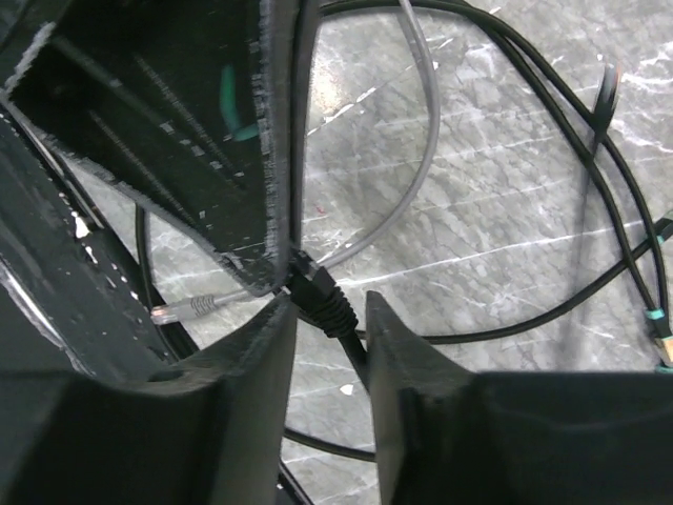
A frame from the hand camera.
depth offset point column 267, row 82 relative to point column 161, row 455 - 0.04m
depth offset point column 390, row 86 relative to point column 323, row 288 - 0.16m
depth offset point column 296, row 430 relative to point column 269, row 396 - 0.22m
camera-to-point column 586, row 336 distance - 0.32m
